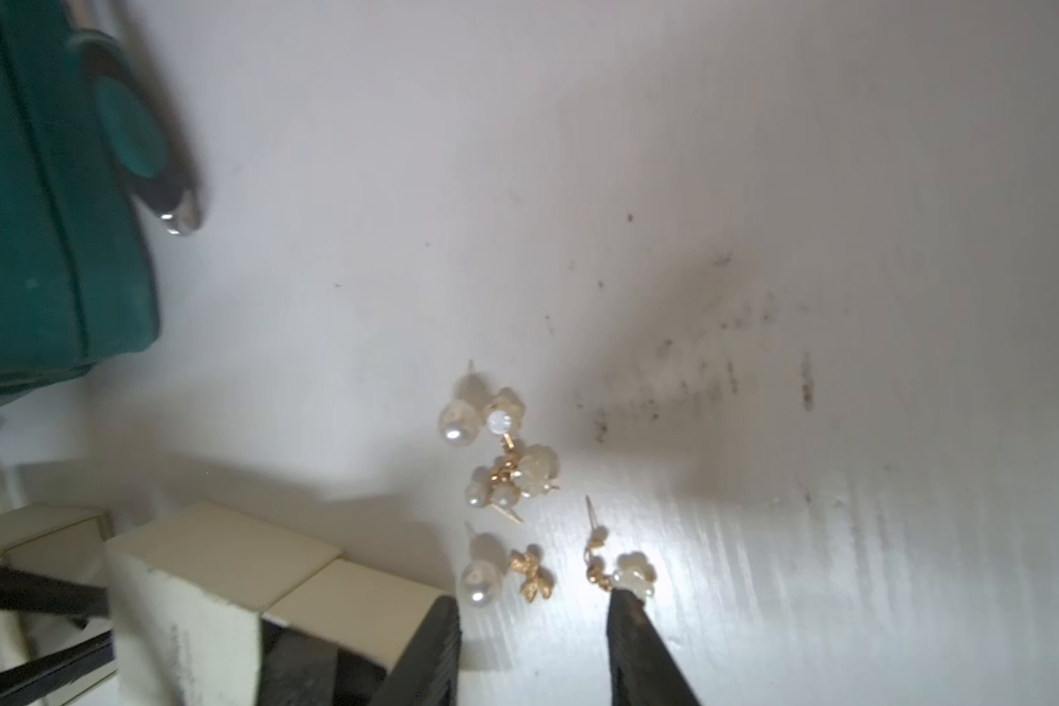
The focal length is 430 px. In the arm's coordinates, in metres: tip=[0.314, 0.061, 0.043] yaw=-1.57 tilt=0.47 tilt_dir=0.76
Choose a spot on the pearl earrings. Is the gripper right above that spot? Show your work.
Pearl earrings: pixel (517, 472)
Where the gripper would land: (561, 547)
Gap right in the picture ~ -0.012 m
Gap up in the picture ~ 0.021 m
Picture right, in the arm's axes = (cos(yaw), sin(yaw)) = (cos(-1.57), sin(-1.57)) = (0.001, -1.000)
Picture up, in the arm's axes = (-sin(yaw), cos(yaw)) = (1.000, 0.001)
Move = gap right * picture right + gap up * picture up = -0.012 * (0.001, -1.000) + 0.021 * (1.000, 0.001) = (0.021, 0.012) m
New position = tip + move = (0.314, 0.061) + (0.021, 0.012) = (0.335, 0.073) m
Distance to move = sqrt(0.021**2 + 0.012**2) = 0.024 m
Lined up (within 0.02 m)? 0.024 >= 0.02, so no
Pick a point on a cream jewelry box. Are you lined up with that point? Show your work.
Cream jewelry box: pixel (222, 552)
Where the gripper would land: (561, 547)
Gap right in the picture ~ -0.121 m
Gap up in the picture ~ -0.017 m
Picture right, in the arm's axes = (cos(yaw), sin(yaw)) = (cos(-1.57), sin(-1.57)) = (0.001, -1.000)
Picture up, in the arm's axes = (-sin(yaw), cos(yaw)) = (1.000, 0.001)
Move = gap right * picture right + gap up * picture up = -0.121 * (0.001, -1.000) + (-0.017) * (1.000, 0.001) = (-0.017, 0.121) m
New position = tip + move = (0.314, 0.061) + (-0.017, 0.121) = (0.297, 0.182) m
Distance to move = sqrt((-0.017)**2 + 0.121**2) = 0.122 m
Lined up (within 0.02 m)? 0.122 >= 0.02, so no
